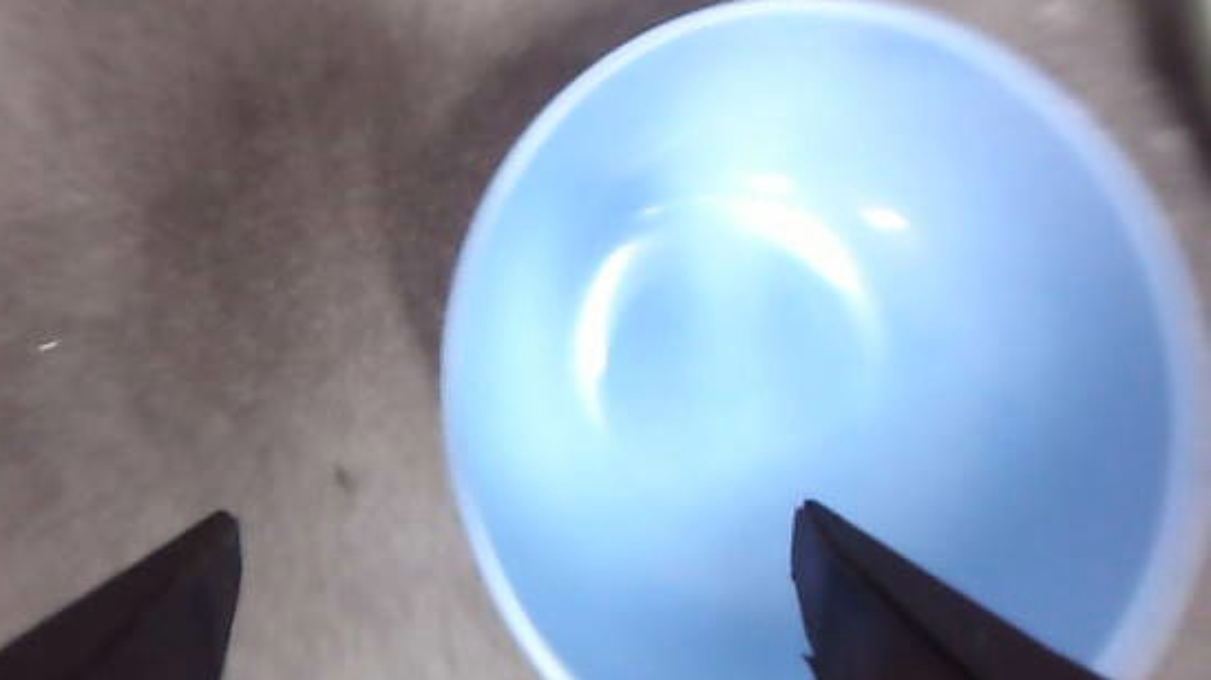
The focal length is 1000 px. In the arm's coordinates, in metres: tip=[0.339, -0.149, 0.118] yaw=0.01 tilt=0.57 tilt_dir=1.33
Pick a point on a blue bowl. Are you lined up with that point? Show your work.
Blue bowl: pixel (809, 248)
Where the gripper would land: (489, 525)
Error right in the image ~ 0.076 m
Error up in the image ~ 0.057 m
Image right, in the arm's axes = (cos(yaw), sin(yaw)) = (cos(0.01), sin(0.01)) = (1.000, 0.010)
Image up, in the arm's axes = (-sin(yaw), cos(yaw)) = (-0.010, 1.000)
Move = error right * image right + error up * image up = 0.076 * (1.000, 0.010) + 0.057 * (-0.010, 1.000) = (0.075, 0.058) m
Target = tip + move = (0.339, -0.149) + (0.075, 0.058) = (0.414, -0.091) m
Distance to move = sqrt(0.075**2 + 0.058**2) = 0.095 m
Lined up (within 0.02 m)? 0.095 >= 0.02, so no
